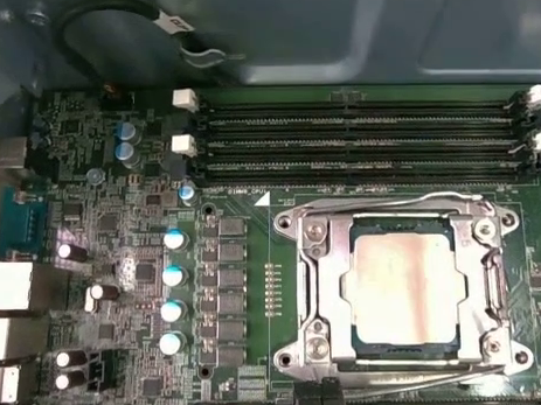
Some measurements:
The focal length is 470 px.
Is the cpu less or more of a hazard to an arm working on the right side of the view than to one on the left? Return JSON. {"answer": "more"}
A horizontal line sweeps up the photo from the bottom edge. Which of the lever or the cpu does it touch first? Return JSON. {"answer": "the lever"}
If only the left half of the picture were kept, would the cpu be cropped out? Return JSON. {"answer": "yes"}
